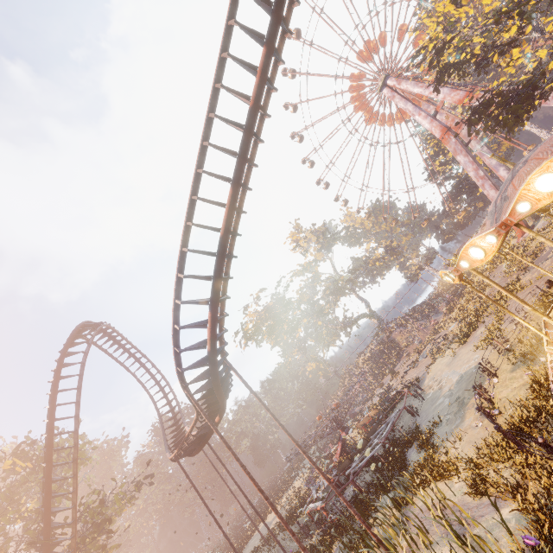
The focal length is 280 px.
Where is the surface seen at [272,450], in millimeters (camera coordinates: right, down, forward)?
(-832, 37270, 59188)

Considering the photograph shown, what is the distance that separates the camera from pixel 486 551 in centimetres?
667

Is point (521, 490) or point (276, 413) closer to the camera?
point (521, 490)

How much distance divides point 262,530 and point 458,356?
27.4 metres

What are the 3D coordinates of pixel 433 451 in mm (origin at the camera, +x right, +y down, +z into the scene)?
(7413, 8271, 13070)

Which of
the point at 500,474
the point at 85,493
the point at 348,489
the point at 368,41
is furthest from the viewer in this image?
the point at 85,493

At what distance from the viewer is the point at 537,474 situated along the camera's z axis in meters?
7.82

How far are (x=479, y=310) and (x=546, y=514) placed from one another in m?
21.2

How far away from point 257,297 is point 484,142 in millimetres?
39836

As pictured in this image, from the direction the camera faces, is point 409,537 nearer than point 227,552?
Yes

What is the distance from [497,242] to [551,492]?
21.6 ft

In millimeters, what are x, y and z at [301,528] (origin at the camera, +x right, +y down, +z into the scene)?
(1762, 18019, 19781)

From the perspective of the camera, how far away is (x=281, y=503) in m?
31.3

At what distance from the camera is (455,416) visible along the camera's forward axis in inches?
549

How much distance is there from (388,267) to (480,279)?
42068 millimetres

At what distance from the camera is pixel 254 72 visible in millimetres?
9172

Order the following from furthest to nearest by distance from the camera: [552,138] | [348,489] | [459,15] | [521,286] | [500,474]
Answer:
[459,15]
[521,286]
[348,489]
[500,474]
[552,138]

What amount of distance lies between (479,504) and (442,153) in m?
55.0

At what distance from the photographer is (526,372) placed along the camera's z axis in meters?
11.2

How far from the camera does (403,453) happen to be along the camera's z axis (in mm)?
15602

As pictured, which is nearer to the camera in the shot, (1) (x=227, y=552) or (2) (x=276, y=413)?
(1) (x=227, y=552)

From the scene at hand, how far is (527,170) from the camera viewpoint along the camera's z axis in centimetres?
754

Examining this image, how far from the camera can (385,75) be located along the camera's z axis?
3916 cm
